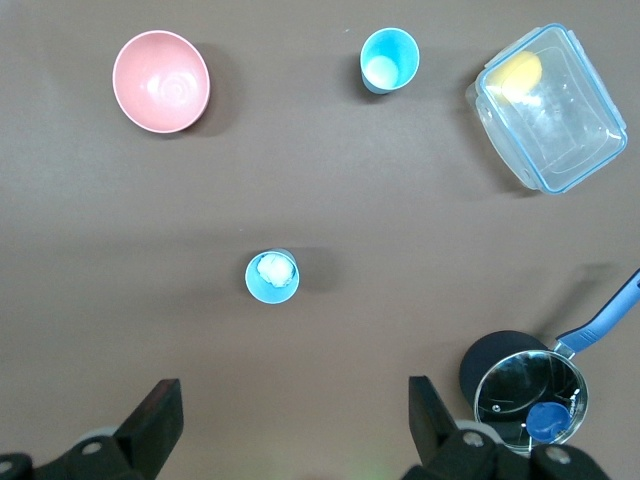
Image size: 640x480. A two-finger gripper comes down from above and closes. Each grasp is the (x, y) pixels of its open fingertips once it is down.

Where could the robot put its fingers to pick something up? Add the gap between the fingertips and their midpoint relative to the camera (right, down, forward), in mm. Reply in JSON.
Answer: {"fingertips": [[371, 97], [380, 79]], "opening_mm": 27, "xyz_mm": [76, -216, 547]}

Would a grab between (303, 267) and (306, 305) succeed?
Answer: No

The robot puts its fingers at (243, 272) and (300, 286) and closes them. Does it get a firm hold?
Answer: Yes

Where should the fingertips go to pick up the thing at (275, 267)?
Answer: [[250, 257], [301, 282]]

